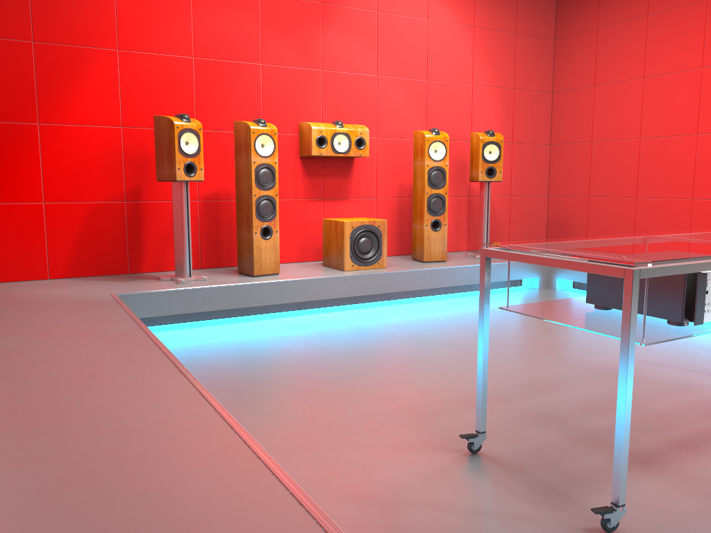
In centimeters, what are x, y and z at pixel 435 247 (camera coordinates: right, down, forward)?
(63, -15, 488)

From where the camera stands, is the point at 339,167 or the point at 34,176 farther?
the point at 339,167

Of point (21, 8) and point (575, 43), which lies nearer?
point (21, 8)

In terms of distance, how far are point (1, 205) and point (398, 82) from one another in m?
3.10

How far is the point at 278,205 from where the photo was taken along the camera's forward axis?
418cm

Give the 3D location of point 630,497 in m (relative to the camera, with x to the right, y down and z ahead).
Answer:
(0.77, 0.65, 1.74)

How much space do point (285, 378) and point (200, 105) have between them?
2420 millimetres

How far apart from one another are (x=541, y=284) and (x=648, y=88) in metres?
1.86

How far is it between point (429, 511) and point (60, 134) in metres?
3.47

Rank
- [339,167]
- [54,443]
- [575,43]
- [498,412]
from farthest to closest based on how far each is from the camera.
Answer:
[575,43] > [339,167] > [498,412] > [54,443]

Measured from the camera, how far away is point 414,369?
2923 millimetres

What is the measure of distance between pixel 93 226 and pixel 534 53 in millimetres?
4224

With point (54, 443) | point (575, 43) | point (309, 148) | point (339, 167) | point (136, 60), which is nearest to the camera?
point (54, 443)

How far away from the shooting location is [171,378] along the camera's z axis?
2.00m

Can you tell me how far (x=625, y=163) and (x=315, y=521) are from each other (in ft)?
16.5

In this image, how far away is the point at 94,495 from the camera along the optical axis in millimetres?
1252

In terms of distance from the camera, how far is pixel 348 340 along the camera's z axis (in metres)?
3.46

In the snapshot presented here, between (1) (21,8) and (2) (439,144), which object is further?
(2) (439,144)

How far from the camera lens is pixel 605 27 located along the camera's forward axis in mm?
5436

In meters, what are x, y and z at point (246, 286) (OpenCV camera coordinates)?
(-0.68, 0.12, 3.87)

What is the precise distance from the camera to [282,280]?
3998mm

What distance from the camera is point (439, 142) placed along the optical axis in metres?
4.78

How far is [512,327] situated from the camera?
3.76 m
